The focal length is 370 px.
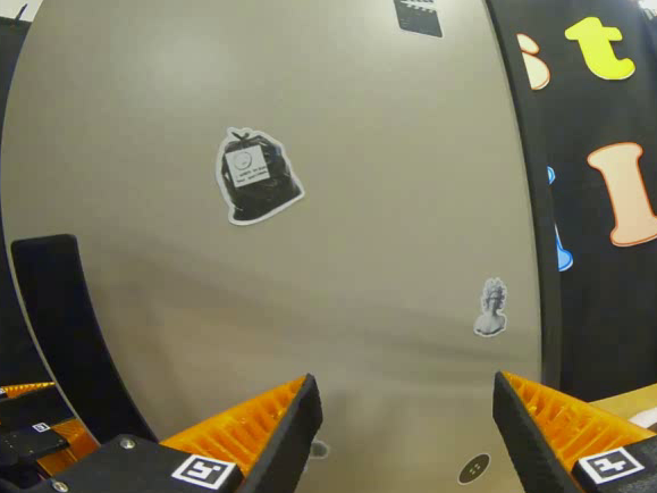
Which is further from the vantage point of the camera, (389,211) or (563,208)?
(563,208)

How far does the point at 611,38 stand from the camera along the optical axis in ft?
2.250

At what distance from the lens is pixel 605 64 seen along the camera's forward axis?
0.703m

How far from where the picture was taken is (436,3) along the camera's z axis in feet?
0.733

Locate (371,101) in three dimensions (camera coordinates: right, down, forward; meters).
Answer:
(0.025, -0.104, 0.213)

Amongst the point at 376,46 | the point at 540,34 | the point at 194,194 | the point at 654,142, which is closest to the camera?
the point at 194,194

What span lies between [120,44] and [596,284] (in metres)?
0.964

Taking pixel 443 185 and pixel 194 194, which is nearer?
pixel 194 194

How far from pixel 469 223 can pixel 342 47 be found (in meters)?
0.162

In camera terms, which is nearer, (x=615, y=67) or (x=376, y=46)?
(x=376, y=46)

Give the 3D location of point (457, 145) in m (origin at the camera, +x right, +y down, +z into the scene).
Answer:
(0.090, -0.081, 0.236)

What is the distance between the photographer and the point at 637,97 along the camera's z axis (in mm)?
661

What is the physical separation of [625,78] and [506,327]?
102.3 cm

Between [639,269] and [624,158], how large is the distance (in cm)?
33.8

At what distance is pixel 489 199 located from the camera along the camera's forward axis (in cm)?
24.6

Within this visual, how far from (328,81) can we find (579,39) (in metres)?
1.102

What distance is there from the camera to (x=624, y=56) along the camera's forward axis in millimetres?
670

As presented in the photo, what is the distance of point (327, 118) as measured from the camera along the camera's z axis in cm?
20.0

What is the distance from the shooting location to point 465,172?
23.9 centimetres

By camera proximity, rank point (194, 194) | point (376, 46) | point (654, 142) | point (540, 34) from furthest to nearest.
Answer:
point (540, 34) → point (654, 142) → point (376, 46) → point (194, 194)

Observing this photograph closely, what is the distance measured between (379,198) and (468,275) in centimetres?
9.1

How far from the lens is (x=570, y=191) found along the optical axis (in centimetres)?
74.5

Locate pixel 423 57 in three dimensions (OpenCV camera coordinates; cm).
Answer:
(6.4, -15.6, 22.5)
